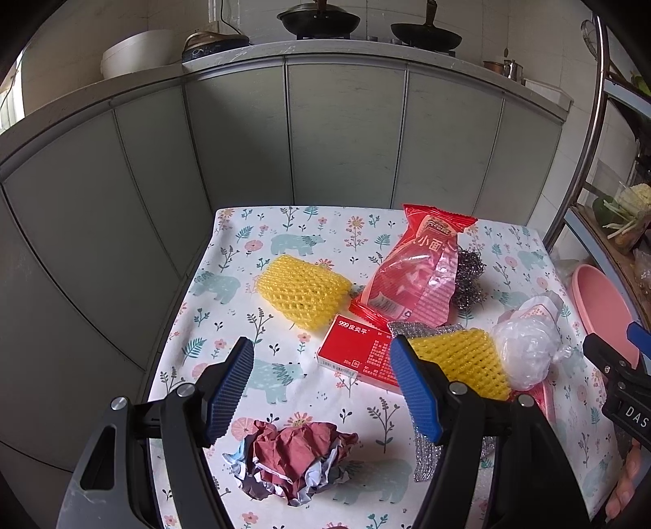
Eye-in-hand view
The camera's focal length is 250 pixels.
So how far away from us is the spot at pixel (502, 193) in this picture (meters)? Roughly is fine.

Approx. 0.87 meters.

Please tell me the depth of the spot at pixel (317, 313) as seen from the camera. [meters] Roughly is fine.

Approx. 0.21 meters.

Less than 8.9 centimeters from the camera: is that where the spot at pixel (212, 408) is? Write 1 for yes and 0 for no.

1

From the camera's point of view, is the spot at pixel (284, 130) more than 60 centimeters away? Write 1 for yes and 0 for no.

1

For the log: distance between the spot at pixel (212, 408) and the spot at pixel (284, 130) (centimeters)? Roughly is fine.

Approx. 90 centimeters.

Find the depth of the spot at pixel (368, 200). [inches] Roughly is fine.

Approx. 38 inches.

